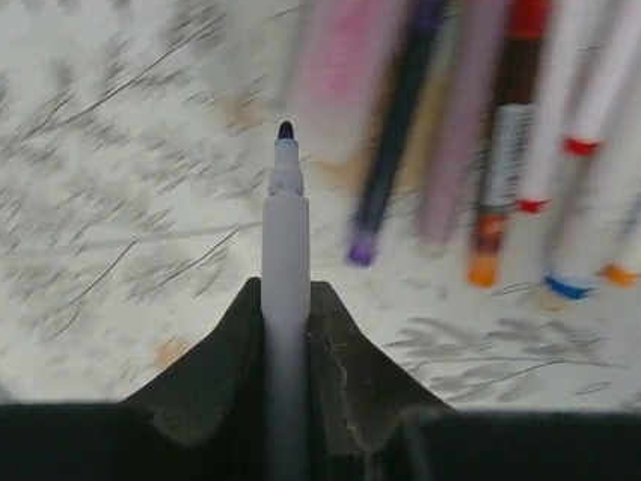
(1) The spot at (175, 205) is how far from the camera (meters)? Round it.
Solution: 0.22 m.
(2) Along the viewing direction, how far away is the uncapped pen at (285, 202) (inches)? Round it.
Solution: 5 in.
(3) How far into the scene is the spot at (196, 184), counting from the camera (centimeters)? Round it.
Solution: 22 cm.
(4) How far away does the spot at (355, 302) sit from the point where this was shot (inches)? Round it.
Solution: 9 in.
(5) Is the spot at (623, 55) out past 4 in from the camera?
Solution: Yes.
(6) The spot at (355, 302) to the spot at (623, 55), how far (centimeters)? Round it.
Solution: 11 cm.
